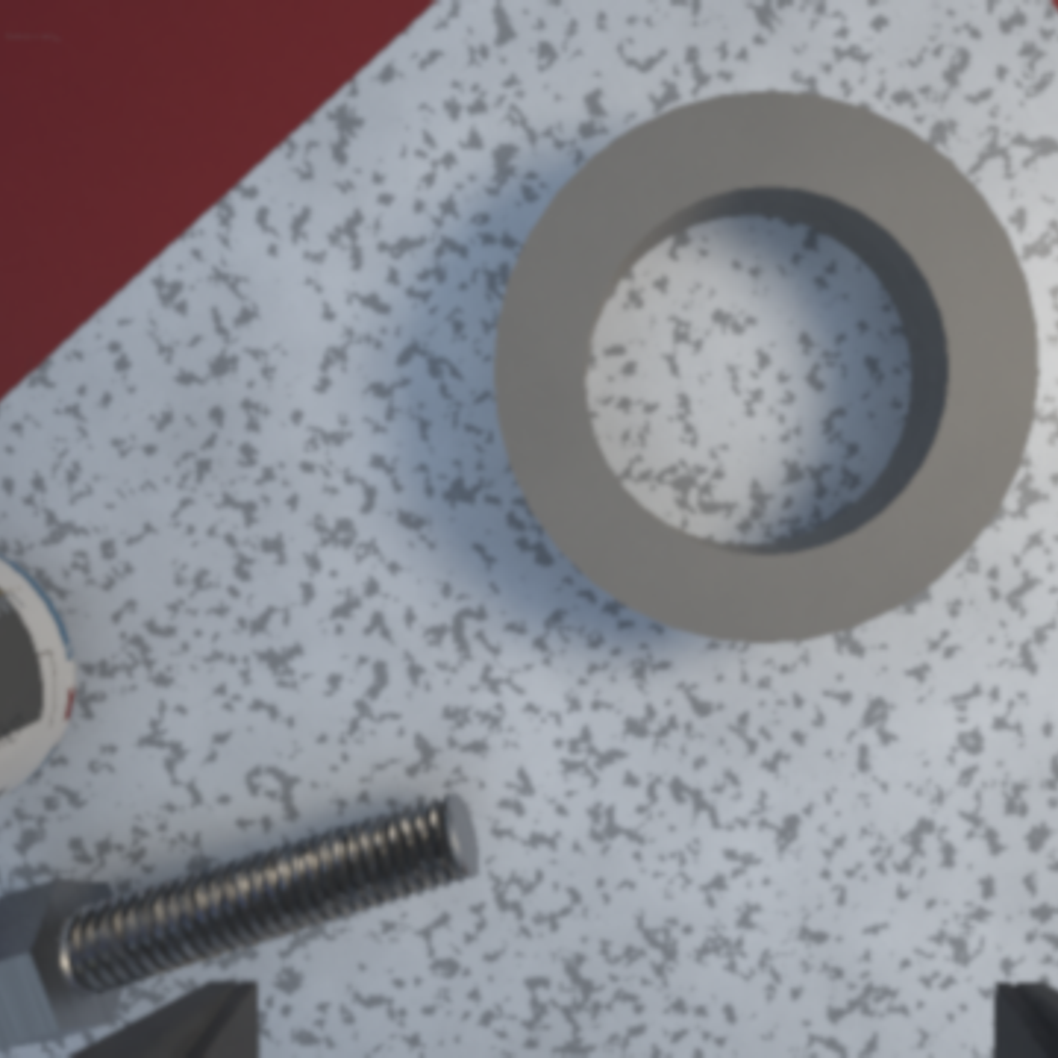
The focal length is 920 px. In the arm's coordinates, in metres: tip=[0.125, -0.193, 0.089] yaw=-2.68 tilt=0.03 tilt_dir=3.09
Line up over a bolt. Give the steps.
Bolt: at (213, 912)
Going straight down, the gripper lands at: (612, 725)
Gap right in the image ≈ -0.087 m
Gap up in the image ≈ -0.033 m
Image right, in the arm's axes = (cos(yaw), sin(yaw)) = (cos(-2.68), sin(-2.68)) = (-0.895, -0.445)
Image up, in the arm's axes = (-sin(yaw), cos(yaw)) = (0.445, -0.895)
Move = gap right × image right + gap up × image up = -0.087 × (-0.895, -0.445) + (-0.033) × (0.445, -0.895) = (0.063, 0.068) m
New position = tip + move = (0.125, -0.193) + (0.063, 0.068) = (0.188, -0.125) m
Distance to move = √(0.063² + 0.068²) = 0.093 m
Lined up to begin with (within 0.02 m)? 0.093 ≥ 0.02, so no
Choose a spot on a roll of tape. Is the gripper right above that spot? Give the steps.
Roll of tape: at (933, 298)
Going straight down, the gripper lands at: (612, 725)
Gap right in the image ≈ 0.066 m
Gap up in the image ≈ 0.098 m
Image right, in the arm's axes = (cos(yaw), sin(yaw)) = (cos(-2.68), sin(-2.68)) = (-0.895, -0.445)
Image up, in the arm's axes = (-sin(yaw), cos(yaw)) = (0.445, -0.895)
Move = gap right × image right + gap up × image up = 0.066 × (-0.895, -0.445) + 0.098 × (0.445, -0.895) = (-0.015, -0.117) m
New position = tip + move = (0.125, -0.193) + (-0.015, -0.117) = (0.110, -0.310) m
Distance to move = √((-0.015)² + (-0.117)²) = 0.118 m
Lined up (within 0.02 m)? 0.118 ≥ 0.02, so no
